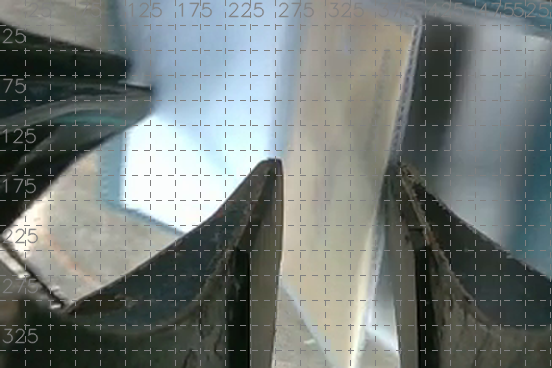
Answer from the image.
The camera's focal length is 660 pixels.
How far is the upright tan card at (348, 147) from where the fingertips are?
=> 1.4 centimeters
